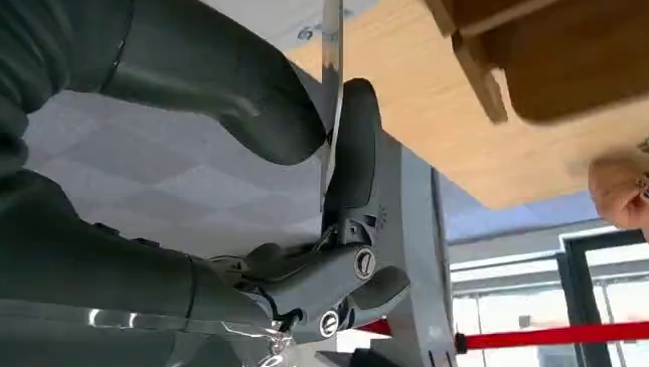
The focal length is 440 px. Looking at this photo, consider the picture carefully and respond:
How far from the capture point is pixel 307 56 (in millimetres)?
297

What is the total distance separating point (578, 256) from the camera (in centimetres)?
332.0

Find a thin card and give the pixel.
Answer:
[334, 53]

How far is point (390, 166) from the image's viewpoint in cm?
139.9

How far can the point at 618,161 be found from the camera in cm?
45.9
